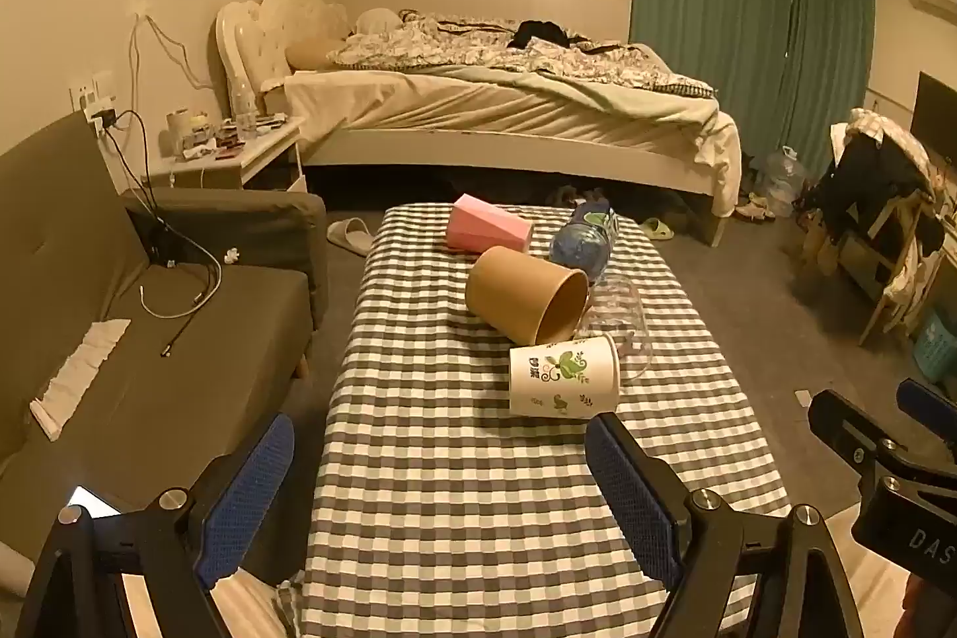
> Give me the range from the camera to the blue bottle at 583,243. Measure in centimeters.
The depth is 43.9 centimeters.
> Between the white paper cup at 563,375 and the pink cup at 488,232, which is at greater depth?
I'd go with the pink cup.
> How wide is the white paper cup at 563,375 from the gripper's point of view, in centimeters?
Looks like 5.8 centimeters.
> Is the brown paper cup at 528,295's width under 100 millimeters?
Yep.
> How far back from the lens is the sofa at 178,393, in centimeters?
I'd say 56.4 centimeters.
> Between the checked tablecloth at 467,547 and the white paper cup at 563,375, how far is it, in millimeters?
Close to 139 millimeters.
